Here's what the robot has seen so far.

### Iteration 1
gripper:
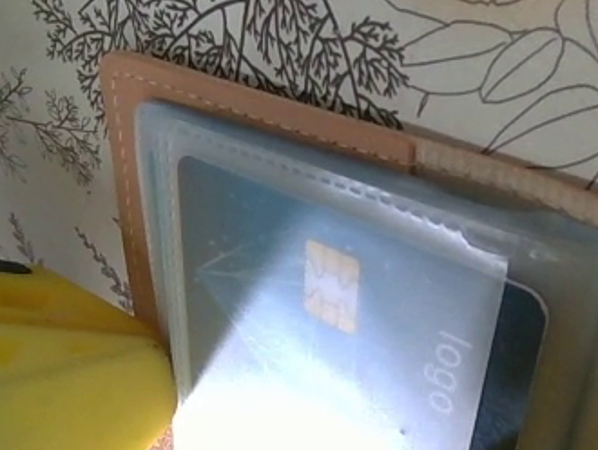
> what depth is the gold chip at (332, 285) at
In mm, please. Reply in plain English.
Roughly 92mm.

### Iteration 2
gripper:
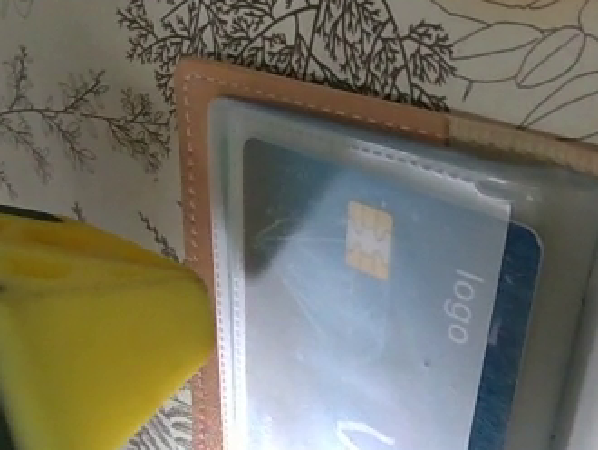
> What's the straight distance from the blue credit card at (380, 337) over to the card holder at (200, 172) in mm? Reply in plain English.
Estimated: 55mm.
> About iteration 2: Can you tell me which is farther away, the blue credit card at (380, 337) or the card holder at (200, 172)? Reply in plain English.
It's the card holder.
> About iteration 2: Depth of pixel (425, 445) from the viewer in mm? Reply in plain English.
It's 117mm away.
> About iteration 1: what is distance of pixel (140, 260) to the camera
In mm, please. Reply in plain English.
133mm.
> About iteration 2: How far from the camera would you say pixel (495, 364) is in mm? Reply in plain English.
It's roughly 102mm from the lens.
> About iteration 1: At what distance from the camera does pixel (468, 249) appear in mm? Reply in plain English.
The camera is 75mm from pixel (468, 249).
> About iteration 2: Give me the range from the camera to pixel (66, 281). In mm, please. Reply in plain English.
It's 109mm away.
